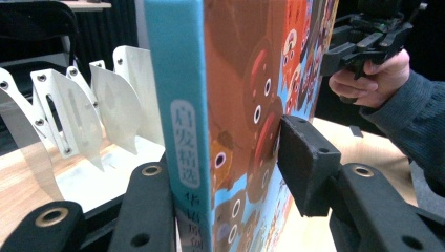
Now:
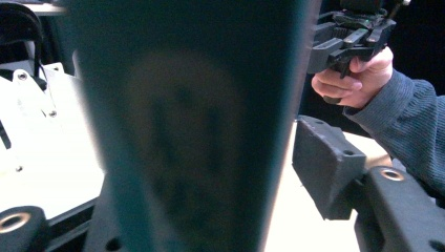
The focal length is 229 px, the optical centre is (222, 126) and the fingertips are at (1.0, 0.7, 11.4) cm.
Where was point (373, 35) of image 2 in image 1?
[386, 39]
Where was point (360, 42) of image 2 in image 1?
[373, 46]
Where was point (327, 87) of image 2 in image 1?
[343, 87]
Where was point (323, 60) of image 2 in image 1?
[335, 63]
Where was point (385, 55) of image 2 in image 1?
[400, 58]
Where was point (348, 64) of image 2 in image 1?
[363, 66]
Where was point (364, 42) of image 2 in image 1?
[377, 46]
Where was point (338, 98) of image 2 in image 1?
[354, 98]
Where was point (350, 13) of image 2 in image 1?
[367, 16]
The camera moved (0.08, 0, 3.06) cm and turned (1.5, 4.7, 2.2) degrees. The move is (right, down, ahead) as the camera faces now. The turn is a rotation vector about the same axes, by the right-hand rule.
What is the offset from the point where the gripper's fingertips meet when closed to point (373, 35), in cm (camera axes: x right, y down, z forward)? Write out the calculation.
Match in image 1: (386, 39)
Lens distortion: small
With the camera's turn undone = (386, 39) rotated by (-1.5, -4.7, -2.2) degrees = (355, 45)
Shift in x = 355 − 373 = -18 px
Pixels from centre = 355 − 222 = 133 px
Depth = (focal length × move right − pixels from centre × move ahead) ÷ shift = (229 × 0.08 − 133 × 3.06) ÷ (-18) = (18.32 − 406.98) ÷ (-18) = -388.66 ÷ (-18) = 21.6 cm
Right of the camera ≈ 14.4 cm
Down from the camera ≈ -8.7 cm
Offset = (right, down, depth) − fingertips = (14.4, -8.7, 21.6) − (1.0, 0.7, 11.4) = (13.4, -9.4, 10.2) cm
Between the fingers? no
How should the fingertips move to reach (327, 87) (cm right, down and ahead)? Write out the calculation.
Match in image 1: (343, 87)
Lens distortion: small
With the camera's turn undone = (343, 87) rotated by (-1.5, -4.7, -2.2) degrees = (318, 90)
Shift in x = 318 − 327 = -9 px, too small to triangulate
Estimated depth ≈ 29.6 cm
Right of the camera = (x − centre x) × depth ÷ focal length = (327 − 222) × 29.6 ÷ 229 = 13.6 cm
Down from the camera = (y − centre y) × depth ÷ focal length = (87 − 126) × 29.6 ÷ 229 = -5.0 cm
Offset = (right, down, depth) − fingertips = (13.6, -5.0, 29.6) − (1.0, 0.7, 11.4) = (12.6, -5.7, 18.2) cm
Between the fingers? no
